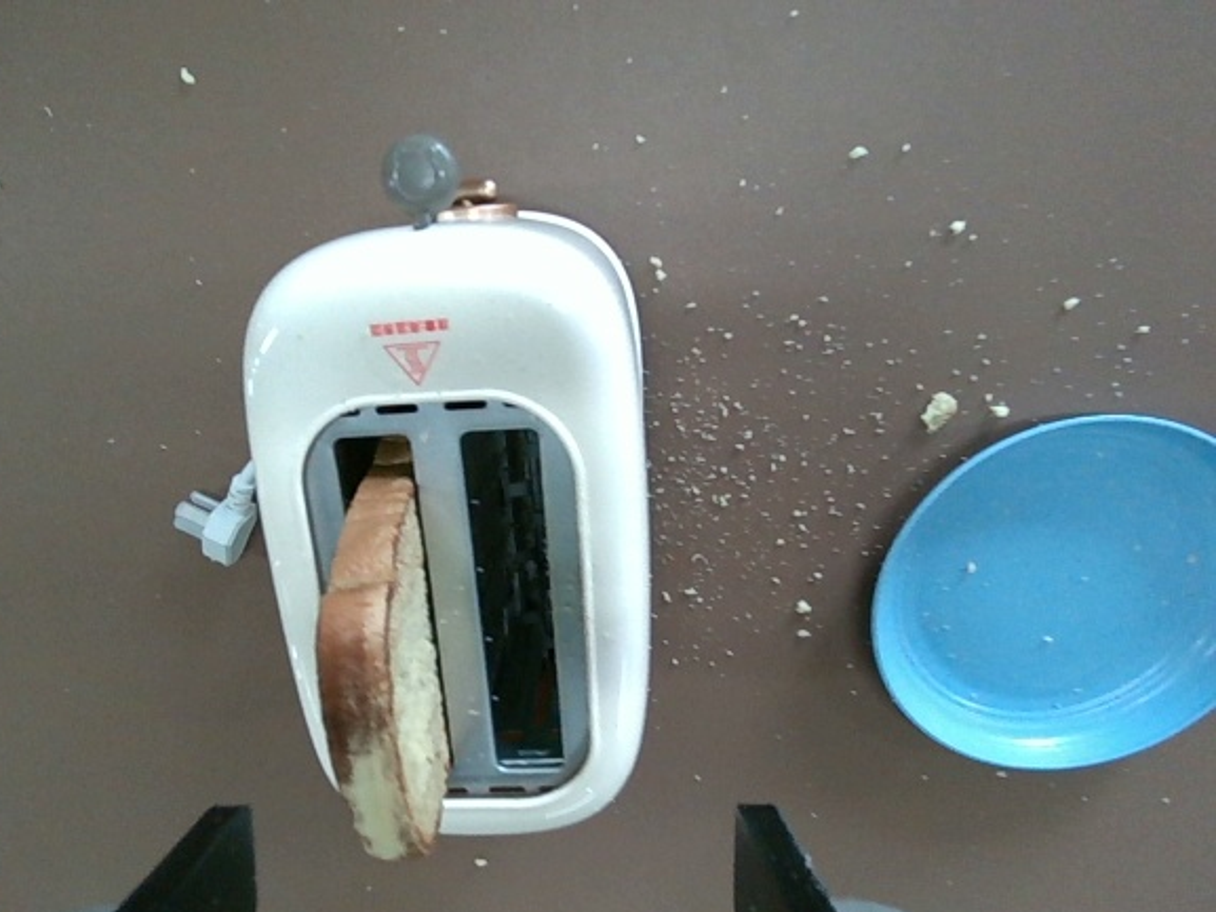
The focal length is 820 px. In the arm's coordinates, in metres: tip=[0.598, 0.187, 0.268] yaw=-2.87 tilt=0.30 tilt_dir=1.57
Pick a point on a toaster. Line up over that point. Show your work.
Toaster: at (439, 348)
Spot straight below the gripper: (546, 571)
Offset right in the picture ≈ -0.031 m
Offset up in the picture ≈ 0.075 m
Picture right, in the arm's axes = (cos(yaw), sin(yaw)) = (cos(-2.87), sin(-2.87)) = (-0.963, -0.268)
Picture up, in the arm's axes = (-sin(yaw), cos(yaw)) = (0.268, -0.963)
Move = offset right * picture right + offset up * picture up = -0.031 * (-0.963, -0.268) + 0.075 * (0.268, -0.963) = (0.050, -0.064) m
Target = tip + move = (0.598, 0.187) + (0.050, -0.064) = (0.648, 0.123) m
Length of the move = sqrt(0.050^2 + (-0.064)^2) = 0.081 m
Already lined up (within 0.02 m)? 0.081 >= 0.02, so no
